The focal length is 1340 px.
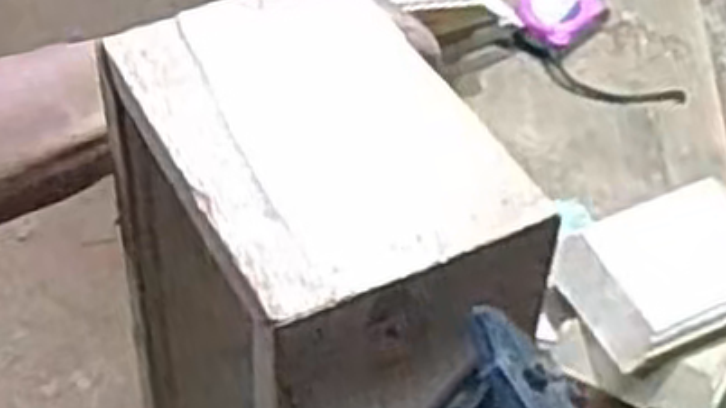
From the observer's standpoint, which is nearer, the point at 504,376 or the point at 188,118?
the point at 504,376

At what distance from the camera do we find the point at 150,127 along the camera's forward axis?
463 mm

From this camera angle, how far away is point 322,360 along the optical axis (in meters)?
0.429

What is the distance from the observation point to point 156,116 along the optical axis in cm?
46.7

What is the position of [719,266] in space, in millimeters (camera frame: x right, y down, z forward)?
(228, 40, 880)

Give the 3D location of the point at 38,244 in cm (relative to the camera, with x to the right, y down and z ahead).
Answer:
(-46.7, 5.9, 190.2)

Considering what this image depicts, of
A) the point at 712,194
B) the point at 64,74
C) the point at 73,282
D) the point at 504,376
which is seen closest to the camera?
the point at 504,376

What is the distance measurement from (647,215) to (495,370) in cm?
54.3

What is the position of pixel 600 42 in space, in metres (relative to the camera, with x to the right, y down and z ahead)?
(0.214, -0.147, 1.234)

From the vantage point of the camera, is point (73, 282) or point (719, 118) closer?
point (719, 118)

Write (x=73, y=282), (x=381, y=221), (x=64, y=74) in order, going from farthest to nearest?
(x=73, y=282), (x=64, y=74), (x=381, y=221)

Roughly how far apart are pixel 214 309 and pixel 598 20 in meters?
0.727

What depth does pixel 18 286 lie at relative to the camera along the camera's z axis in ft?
6.140

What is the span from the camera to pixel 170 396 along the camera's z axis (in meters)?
0.651

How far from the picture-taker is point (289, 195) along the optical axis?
0.444m

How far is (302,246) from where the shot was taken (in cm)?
42.7

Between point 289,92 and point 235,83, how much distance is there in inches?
0.87

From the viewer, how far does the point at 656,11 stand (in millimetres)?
1272

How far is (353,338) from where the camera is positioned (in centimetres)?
42.7

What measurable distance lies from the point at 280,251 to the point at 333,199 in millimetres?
29

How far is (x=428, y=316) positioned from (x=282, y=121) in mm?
85

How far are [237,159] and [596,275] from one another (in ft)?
1.546
